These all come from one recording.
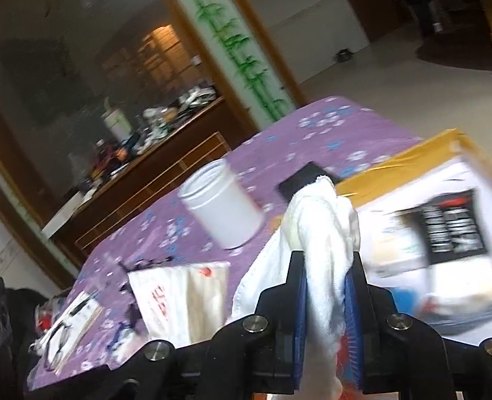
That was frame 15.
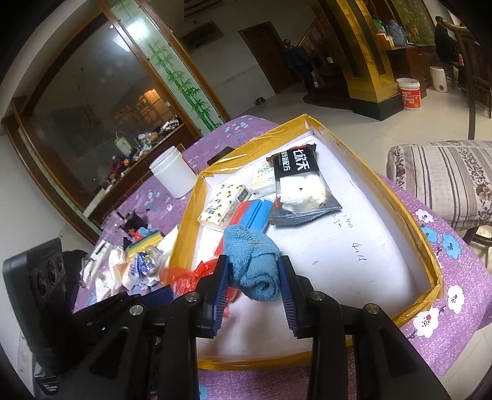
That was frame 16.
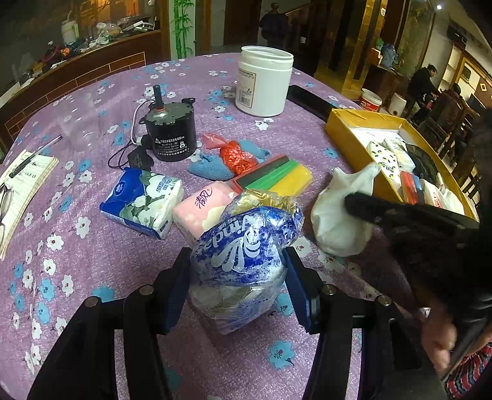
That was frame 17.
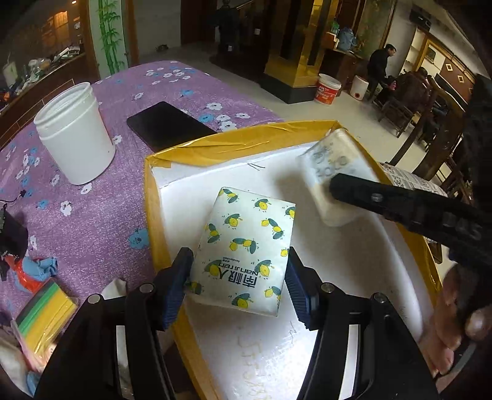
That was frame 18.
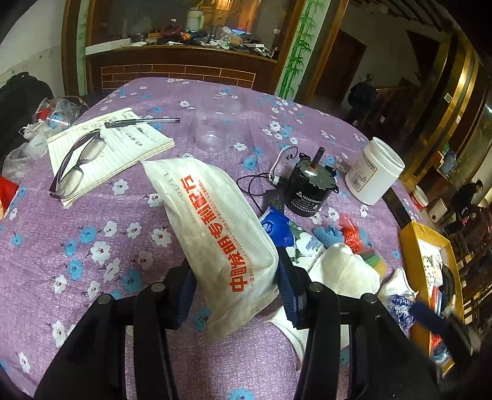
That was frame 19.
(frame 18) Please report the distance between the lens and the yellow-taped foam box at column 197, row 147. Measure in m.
0.17 m
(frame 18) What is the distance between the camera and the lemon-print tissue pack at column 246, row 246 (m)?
0.10 m
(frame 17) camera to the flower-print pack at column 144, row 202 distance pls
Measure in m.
0.15 m
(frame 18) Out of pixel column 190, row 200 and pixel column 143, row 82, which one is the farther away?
Pixel column 143, row 82
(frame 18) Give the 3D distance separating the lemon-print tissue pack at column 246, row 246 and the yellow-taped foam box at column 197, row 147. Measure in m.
0.11 m
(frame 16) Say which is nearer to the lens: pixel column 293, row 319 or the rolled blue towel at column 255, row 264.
Pixel column 293, row 319
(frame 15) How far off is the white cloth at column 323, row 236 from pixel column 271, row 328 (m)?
0.05 m
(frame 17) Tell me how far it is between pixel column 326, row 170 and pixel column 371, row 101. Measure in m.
2.45 m
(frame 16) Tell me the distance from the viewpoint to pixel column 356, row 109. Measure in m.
1.74 m
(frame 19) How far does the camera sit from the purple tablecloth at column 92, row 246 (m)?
0.15 m
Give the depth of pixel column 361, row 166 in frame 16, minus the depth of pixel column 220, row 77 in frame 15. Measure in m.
-1.15 m
